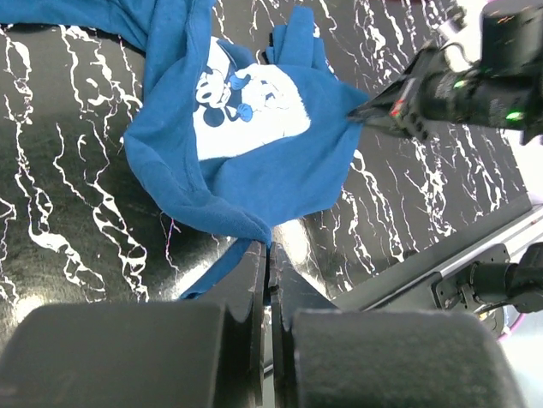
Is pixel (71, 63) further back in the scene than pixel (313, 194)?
no
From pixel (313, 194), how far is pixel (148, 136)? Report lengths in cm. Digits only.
21.0
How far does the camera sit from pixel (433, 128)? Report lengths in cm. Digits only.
40.7
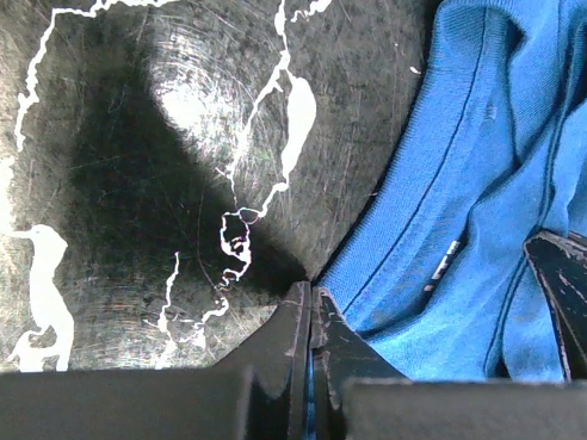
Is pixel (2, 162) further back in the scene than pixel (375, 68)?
no
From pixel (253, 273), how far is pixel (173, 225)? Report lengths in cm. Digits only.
2.9
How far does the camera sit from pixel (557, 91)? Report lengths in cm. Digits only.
15.7
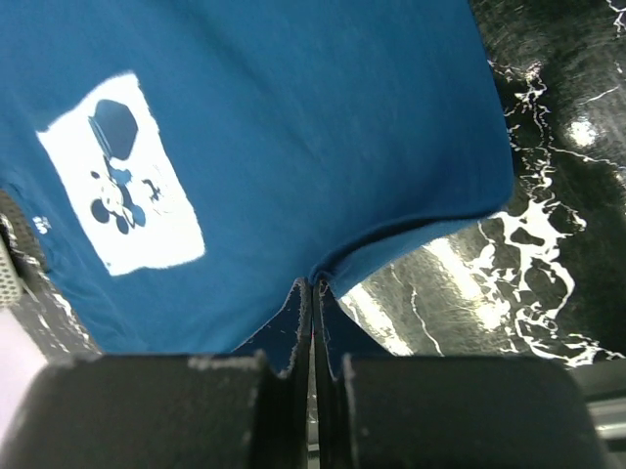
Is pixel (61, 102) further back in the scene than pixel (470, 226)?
yes
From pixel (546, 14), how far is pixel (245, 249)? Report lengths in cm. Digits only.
25.6
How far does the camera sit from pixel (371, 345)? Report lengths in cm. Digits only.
8.6
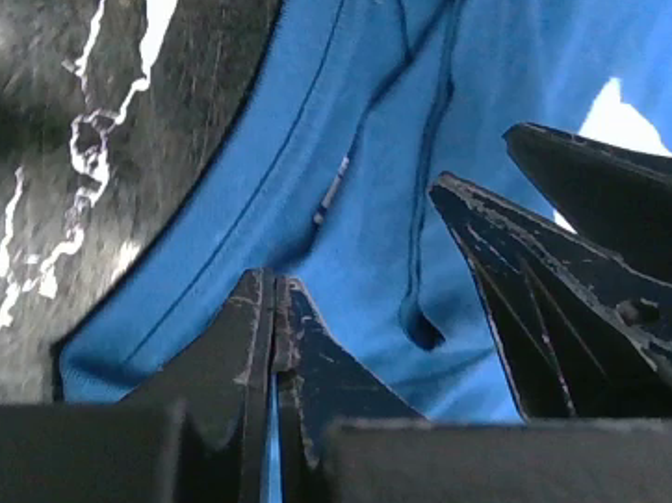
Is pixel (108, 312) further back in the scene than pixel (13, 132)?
yes
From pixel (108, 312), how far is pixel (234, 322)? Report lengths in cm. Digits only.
8.2
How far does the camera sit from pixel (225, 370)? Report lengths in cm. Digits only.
9.4
